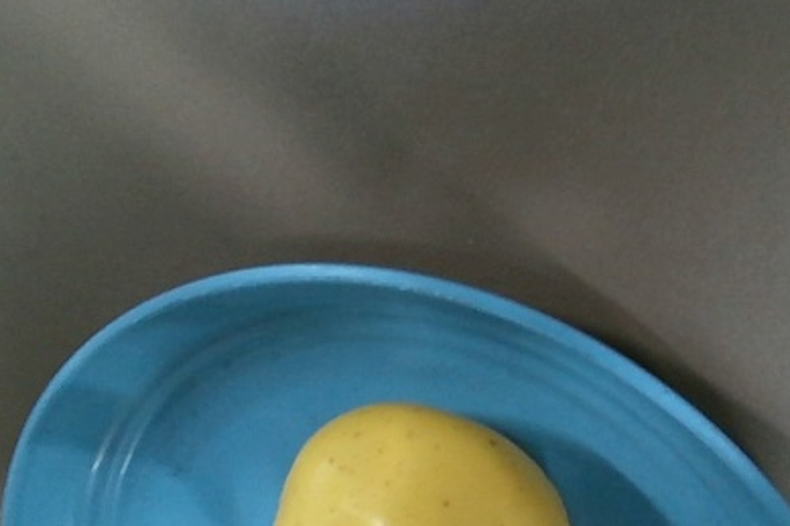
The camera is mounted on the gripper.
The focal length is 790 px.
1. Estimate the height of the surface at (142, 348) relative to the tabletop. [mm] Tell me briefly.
Its height is 18 millimetres.
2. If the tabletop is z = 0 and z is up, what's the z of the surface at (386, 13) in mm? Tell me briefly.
Its height is 0 millimetres.
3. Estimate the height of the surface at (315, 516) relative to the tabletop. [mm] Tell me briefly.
It's 43 millimetres up.
